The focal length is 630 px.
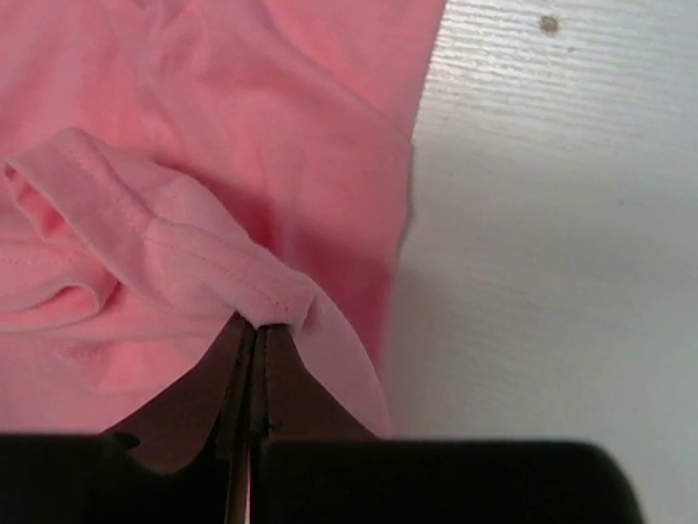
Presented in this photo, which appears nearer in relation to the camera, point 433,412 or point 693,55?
point 693,55

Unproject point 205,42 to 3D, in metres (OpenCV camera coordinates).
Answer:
(-0.050, -0.076, 0.213)

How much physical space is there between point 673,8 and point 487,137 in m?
0.068

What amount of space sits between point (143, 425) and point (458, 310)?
0.175 meters

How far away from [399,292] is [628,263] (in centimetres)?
8.0

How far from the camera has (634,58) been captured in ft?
0.700

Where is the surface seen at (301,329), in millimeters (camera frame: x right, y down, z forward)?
(-11, 16, 145)

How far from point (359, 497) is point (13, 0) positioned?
26.3 cm

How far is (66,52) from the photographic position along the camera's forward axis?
23.1cm

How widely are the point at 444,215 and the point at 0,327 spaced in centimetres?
15.3

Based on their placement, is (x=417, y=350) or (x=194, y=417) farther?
(x=417, y=350)

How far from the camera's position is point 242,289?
138 millimetres

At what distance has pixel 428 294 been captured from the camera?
24.1cm

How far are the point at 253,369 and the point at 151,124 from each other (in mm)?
149

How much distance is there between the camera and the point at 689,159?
0.218m

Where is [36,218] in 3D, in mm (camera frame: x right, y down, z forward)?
(-86, -12, 164)

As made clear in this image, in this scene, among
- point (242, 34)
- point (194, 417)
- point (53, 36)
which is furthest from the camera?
point (53, 36)

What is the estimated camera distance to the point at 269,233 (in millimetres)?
228

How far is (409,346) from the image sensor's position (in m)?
0.247

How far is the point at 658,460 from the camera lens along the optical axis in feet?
0.797

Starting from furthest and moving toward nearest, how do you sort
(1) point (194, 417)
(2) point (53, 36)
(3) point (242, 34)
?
(2) point (53, 36) > (3) point (242, 34) > (1) point (194, 417)

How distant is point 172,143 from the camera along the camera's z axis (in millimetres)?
225

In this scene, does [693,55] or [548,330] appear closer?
[693,55]
